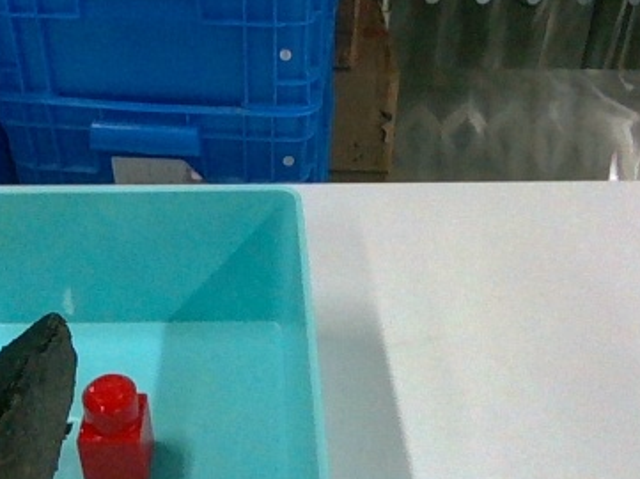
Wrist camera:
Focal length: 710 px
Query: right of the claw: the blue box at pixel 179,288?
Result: No
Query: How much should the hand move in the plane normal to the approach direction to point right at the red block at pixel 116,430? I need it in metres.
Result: Move 0.087 m left and 0.208 m down.
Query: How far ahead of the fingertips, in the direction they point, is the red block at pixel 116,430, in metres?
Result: It's 0.155 m.
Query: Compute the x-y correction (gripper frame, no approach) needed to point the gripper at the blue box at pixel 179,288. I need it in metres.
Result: Shift 0.074 m left and 0.221 m down.
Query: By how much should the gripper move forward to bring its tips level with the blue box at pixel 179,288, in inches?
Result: 10.9 in ahead.
